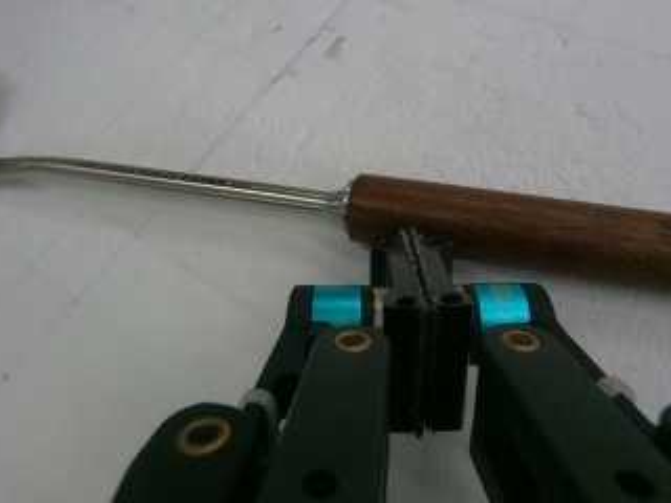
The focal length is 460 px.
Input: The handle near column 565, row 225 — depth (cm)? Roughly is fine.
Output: 10cm
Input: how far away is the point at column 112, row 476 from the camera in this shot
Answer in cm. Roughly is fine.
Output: 10cm
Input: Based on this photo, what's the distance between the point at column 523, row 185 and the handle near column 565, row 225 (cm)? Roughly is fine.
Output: 2cm
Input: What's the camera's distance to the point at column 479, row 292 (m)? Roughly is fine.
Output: 0.08m
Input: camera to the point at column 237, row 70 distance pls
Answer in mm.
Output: 157mm
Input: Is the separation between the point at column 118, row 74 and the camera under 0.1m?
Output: No
